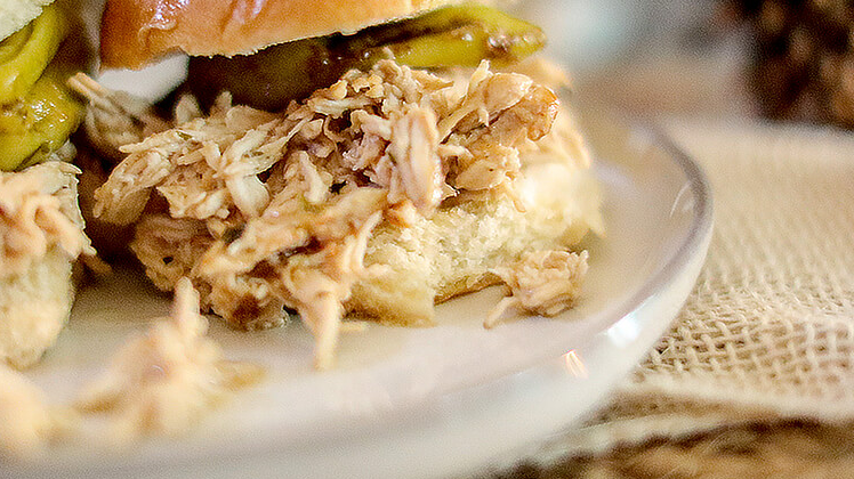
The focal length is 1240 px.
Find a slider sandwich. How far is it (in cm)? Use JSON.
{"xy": [336, 115], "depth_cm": 17.7}
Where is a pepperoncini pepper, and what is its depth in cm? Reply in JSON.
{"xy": [365, 51], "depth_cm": 18.4}
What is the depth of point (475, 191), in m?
0.178
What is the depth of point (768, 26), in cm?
27.9
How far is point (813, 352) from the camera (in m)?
0.156
